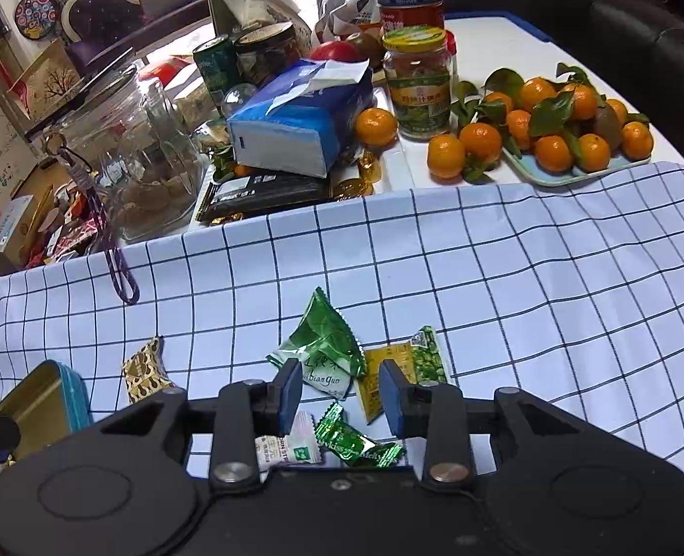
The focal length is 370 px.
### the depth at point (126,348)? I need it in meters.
0.306

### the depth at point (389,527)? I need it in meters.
0.045

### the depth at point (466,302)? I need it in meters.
0.264

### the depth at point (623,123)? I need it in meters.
0.293

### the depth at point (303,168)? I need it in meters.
0.340

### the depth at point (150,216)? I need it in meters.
0.377

